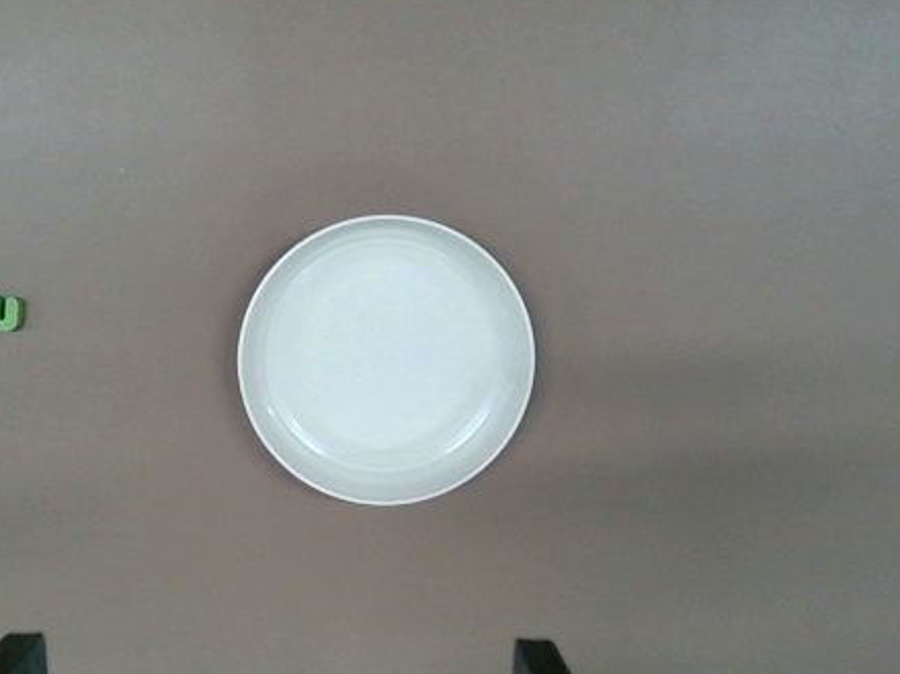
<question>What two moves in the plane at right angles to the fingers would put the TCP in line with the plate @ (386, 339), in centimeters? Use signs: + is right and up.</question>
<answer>4.7, 3.5</answer>
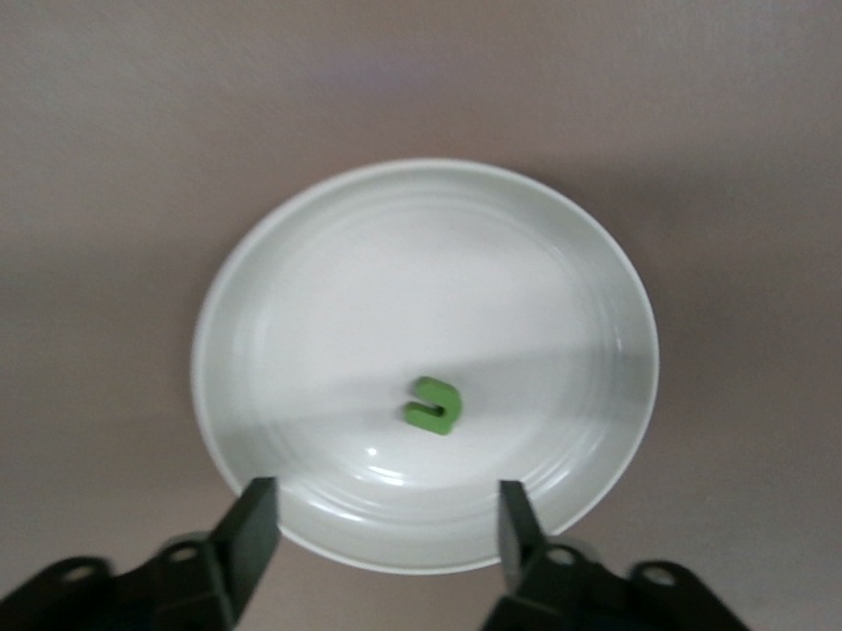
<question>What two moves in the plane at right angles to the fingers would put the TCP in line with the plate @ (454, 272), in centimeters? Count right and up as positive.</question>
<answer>2.4, 7.2</answer>
